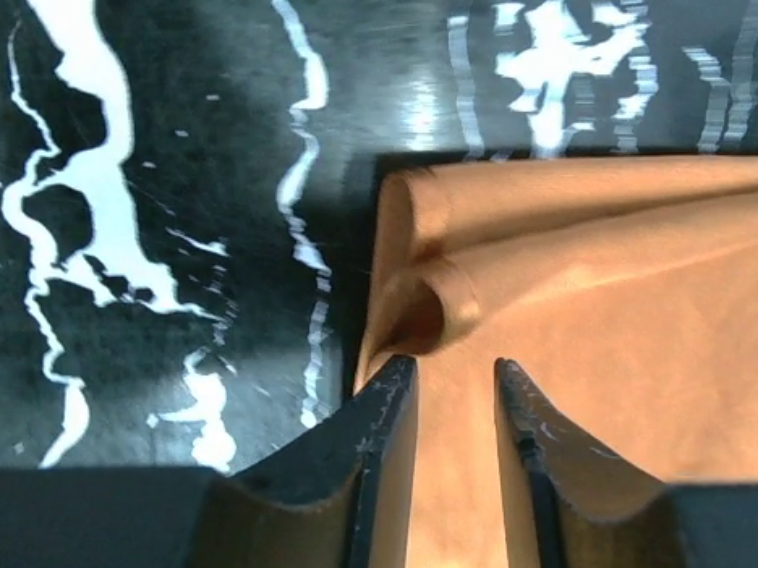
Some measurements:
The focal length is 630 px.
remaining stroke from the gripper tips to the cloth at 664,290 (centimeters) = 6
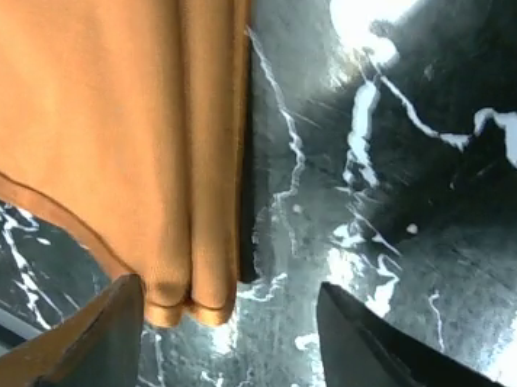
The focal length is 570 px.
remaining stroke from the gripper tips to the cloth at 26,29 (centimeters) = 8
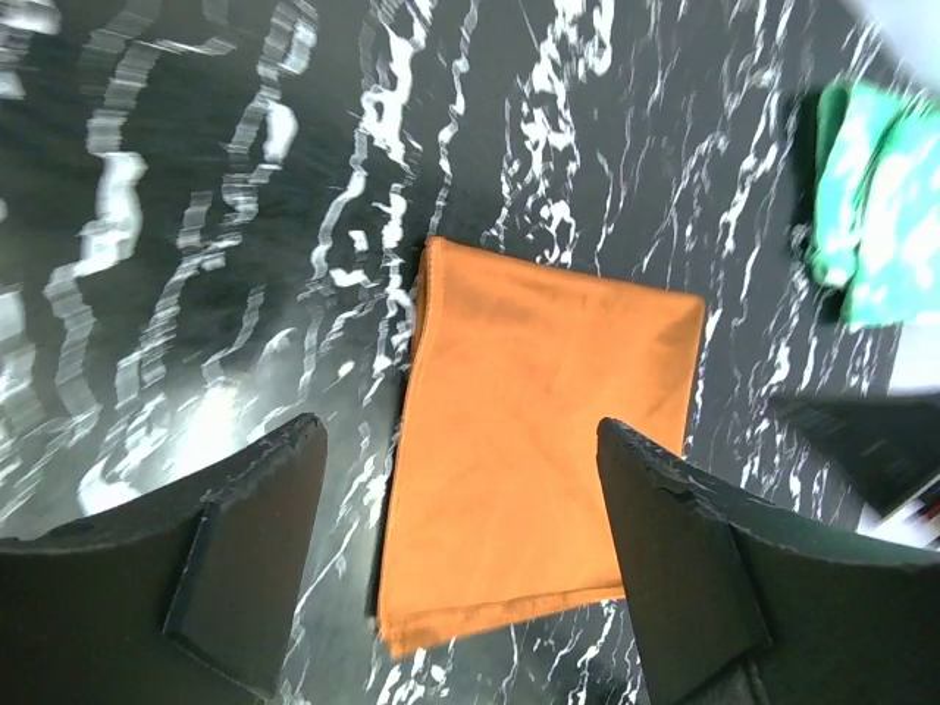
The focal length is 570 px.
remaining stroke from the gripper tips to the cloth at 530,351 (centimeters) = 16
